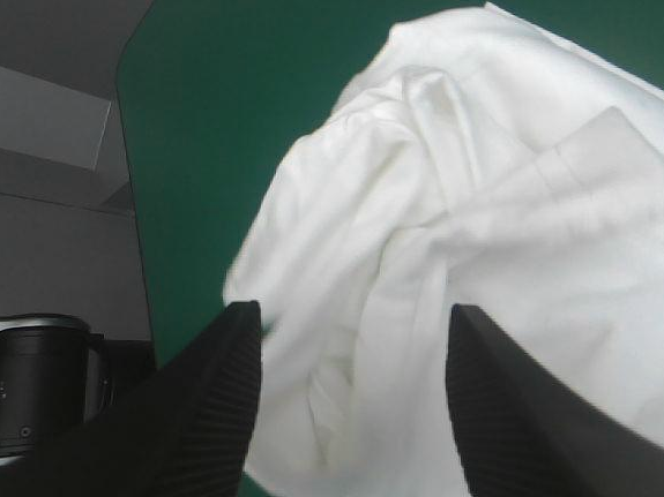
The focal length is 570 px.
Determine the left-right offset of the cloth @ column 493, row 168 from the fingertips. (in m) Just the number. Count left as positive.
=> -0.059
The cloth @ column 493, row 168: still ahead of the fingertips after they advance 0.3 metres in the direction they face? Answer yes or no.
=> No.
